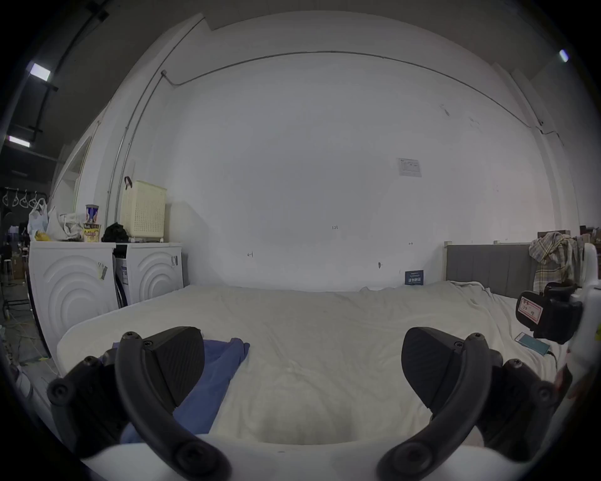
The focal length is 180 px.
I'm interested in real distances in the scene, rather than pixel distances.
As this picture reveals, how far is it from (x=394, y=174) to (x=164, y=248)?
1844 millimetres

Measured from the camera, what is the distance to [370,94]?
4.153 ft

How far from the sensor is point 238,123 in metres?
1.384

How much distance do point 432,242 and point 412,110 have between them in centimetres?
130.3

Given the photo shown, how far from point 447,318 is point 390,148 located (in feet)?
4.311

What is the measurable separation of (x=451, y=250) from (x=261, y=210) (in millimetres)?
1514

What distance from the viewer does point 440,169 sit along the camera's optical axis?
1.193m

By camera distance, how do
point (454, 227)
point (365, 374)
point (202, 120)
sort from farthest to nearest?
point (202, 120) > point (454, 227) > point (365, 374)

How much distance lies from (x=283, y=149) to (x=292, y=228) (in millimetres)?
658

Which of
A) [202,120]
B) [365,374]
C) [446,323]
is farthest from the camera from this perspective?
[202,120]

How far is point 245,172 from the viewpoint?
4.457ft

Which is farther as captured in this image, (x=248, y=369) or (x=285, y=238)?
(x=285, y=238)

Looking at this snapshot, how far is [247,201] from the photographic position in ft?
4.426

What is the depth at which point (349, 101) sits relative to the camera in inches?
50.65

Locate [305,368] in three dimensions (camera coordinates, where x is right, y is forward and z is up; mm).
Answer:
(13, 387, -331)

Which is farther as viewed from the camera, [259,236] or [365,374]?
[259,236]

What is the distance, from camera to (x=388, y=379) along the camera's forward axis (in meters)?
0.315

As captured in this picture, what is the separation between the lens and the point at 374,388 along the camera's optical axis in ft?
0.964

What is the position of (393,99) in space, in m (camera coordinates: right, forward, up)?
(0.916, 1.239, 1.407)

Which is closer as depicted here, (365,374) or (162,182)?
(365,374)

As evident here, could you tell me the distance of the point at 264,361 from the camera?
16.35 inches

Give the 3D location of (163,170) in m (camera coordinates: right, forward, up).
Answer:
(-1.475, 1.449, 0.763)

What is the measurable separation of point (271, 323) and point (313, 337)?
192 mm
